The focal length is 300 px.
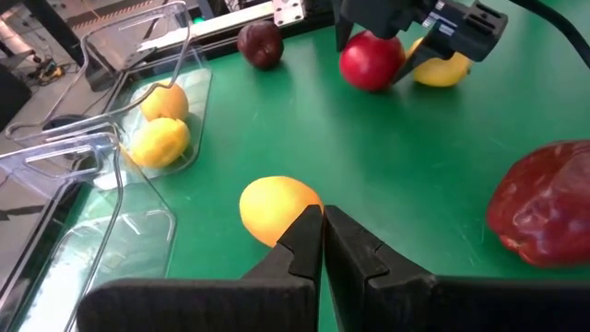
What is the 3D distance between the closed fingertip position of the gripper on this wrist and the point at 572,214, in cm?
15.3

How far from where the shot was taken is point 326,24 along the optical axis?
1.605 ft

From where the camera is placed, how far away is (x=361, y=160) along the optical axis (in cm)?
30.0

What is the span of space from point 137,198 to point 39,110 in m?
3.229

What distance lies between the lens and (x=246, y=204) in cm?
23.9

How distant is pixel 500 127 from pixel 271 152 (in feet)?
0.757

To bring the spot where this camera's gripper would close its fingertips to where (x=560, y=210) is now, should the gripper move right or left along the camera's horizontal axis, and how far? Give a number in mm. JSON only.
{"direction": "right", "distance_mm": 139}

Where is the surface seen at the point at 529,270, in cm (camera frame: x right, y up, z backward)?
(16.0, -7.0, -20.3)

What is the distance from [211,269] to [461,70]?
31.5 centimetres

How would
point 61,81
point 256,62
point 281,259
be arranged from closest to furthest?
point 281,259 → point 256,62 → point 61,81

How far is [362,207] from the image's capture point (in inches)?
10.48

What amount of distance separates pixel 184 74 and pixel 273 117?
0.768 ft

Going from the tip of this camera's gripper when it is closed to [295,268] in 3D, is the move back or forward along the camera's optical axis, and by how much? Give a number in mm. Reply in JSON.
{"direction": "back", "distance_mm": 48}

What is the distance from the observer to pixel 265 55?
42.8 cm

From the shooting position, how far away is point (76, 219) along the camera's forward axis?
351 millimetres

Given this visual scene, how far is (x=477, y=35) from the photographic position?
8.94 inches

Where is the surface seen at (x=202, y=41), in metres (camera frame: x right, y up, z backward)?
(-0.177, 0.239, -0.556)

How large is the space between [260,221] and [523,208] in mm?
174

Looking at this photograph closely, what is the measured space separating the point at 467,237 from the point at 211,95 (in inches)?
14.98

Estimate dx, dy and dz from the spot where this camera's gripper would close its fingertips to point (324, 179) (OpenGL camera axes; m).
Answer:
(0.017, 0.008, -0.187)

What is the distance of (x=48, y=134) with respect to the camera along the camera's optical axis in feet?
0.914

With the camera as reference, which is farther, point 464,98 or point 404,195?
point 464,98

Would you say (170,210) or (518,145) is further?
(170,210)

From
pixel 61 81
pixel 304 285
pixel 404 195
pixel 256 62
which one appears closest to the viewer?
pixel 304 285

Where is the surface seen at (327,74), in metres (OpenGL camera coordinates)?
(0.042, 0.129, -0.408)

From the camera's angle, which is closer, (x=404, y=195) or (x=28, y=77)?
(x=404, y=195)

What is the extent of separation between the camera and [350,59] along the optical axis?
32.2cm
